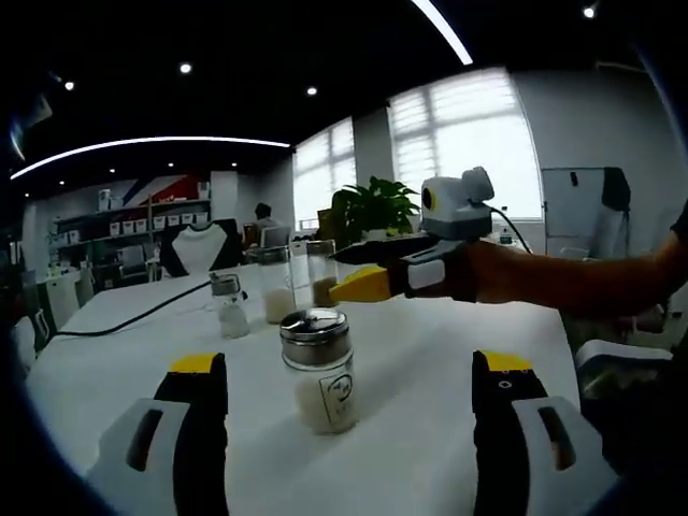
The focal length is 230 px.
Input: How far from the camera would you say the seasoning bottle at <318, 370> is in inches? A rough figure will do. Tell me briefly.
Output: Depth: 5 inches.
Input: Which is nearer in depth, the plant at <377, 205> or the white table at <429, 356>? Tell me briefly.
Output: The white table sits closer.
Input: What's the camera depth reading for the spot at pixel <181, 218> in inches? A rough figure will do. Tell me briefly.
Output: Roughly 141 inches.
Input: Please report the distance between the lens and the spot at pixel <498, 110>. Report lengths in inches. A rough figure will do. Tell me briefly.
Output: I'd say 64 inches.
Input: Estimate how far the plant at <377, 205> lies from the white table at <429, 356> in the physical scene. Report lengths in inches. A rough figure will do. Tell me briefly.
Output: Estimated: 31 inches.
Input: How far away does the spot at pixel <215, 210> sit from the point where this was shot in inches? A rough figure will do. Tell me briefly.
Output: I'd say 166 inches.
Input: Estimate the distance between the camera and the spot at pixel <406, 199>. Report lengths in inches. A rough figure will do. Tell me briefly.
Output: 37 inches or so.
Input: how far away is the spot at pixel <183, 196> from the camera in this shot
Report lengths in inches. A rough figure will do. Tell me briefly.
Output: 148 inches from the camera.
